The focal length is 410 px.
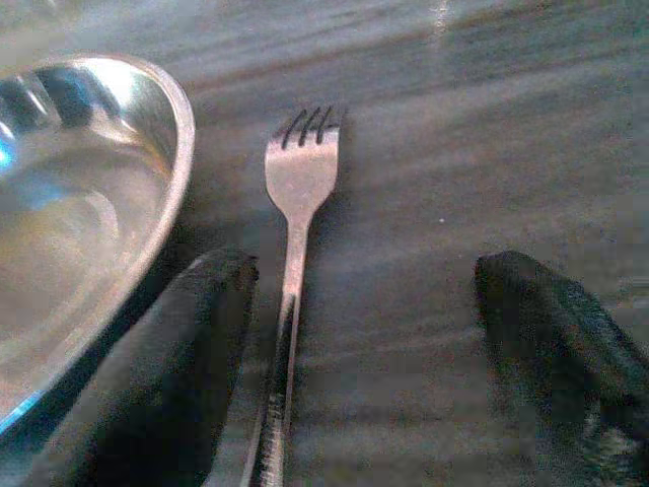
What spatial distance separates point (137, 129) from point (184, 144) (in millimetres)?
48

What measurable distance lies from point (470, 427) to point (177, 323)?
0.059 meters

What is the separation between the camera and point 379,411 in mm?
85

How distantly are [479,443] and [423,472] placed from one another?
12mm

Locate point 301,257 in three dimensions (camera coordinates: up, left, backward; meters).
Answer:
(-0.005, 0.006, -0.108)

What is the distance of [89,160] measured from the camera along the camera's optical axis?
0.494ft

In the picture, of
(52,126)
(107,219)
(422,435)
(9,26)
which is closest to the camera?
(422,435)

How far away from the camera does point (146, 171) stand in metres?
0.136

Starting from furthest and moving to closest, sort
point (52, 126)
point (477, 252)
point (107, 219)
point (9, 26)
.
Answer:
1. point (9, 26)
2. point (52, 126)
3. point (107, 219)
4. point (477, 252)

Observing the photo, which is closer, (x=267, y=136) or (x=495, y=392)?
(x=495, y=392)

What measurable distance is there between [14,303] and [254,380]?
8.8cm

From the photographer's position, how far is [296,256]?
0.355 ft

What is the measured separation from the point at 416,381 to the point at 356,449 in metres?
0.019

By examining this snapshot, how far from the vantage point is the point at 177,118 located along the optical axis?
11.2cm

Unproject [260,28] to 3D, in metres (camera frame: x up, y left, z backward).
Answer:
(0.096, 0.030, -0.186)

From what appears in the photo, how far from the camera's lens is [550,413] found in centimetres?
6.9

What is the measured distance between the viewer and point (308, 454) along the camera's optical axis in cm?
8.3

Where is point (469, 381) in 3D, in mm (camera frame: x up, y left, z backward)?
(-30, -30, -84)

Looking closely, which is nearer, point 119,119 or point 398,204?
point 398,204

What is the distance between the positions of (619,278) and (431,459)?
57 millimetres

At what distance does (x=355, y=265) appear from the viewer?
107mm

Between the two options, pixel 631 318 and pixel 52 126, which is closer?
pixel 631 318

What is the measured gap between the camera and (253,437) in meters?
0.087
